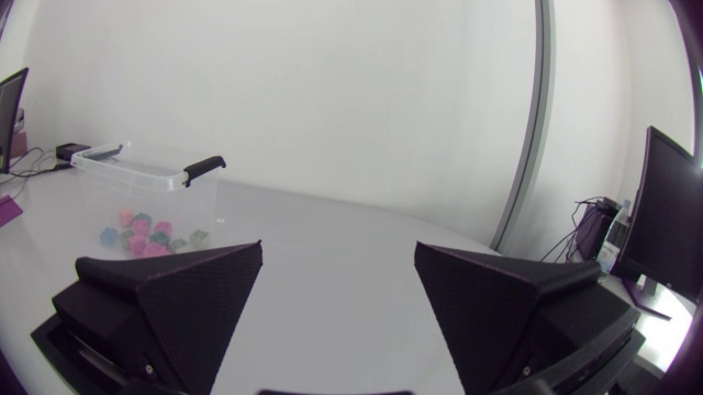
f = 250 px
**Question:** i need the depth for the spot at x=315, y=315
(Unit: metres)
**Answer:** about 0.329m

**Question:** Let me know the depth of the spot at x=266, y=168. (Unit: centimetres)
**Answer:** about 78.5cm

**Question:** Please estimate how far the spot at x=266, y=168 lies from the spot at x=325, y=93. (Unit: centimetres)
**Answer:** about 30.3cm

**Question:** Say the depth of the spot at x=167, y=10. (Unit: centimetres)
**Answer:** about 59.0cm

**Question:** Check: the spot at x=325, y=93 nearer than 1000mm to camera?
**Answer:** yes

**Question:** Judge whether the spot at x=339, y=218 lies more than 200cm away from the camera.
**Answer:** no

